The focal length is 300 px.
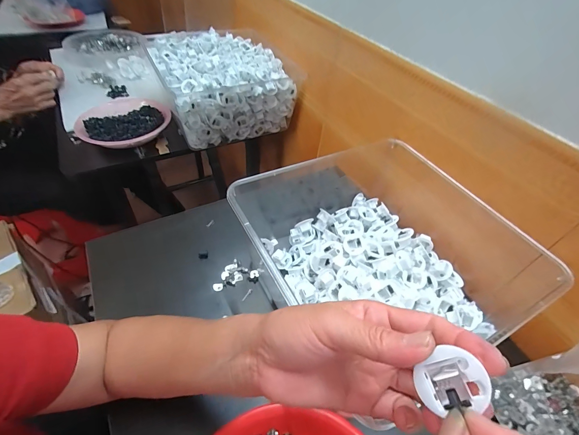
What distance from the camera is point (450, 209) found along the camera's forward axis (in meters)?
0.492

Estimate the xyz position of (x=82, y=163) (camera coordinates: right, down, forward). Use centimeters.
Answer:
(-42.1, -11.0, 60.4)

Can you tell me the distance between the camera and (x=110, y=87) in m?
0.783

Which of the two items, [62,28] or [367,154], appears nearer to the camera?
[367,154]

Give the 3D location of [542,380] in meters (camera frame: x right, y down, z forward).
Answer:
(0.289, 0.186, 0.339)

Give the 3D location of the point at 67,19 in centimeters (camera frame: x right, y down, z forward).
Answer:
(-77.7, -69.5, 104.1)

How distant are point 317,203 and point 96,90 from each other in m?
0.695

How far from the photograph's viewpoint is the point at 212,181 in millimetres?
859

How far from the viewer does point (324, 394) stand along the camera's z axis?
0.192 metres

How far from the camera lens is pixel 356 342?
0.163m

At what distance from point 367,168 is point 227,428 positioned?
0.427m

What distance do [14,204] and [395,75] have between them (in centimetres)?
102.3

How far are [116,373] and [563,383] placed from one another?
0.487 metres

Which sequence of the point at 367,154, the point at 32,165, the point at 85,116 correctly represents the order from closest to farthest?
1. the point at 367,154
2. the point at 85,116
3. the point at 32,165

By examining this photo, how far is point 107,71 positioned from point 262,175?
697mm

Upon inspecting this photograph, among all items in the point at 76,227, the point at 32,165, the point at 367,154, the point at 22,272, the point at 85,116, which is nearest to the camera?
the point at 367,154

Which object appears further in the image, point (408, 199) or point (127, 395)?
point (408, 199)

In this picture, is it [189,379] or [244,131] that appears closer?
[189,379]

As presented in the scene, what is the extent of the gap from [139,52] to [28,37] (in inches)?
16.14

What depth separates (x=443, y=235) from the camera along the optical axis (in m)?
0.502

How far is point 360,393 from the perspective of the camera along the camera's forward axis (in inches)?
7.60

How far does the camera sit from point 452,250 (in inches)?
18.86

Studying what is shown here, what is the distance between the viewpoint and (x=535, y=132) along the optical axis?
327 mm
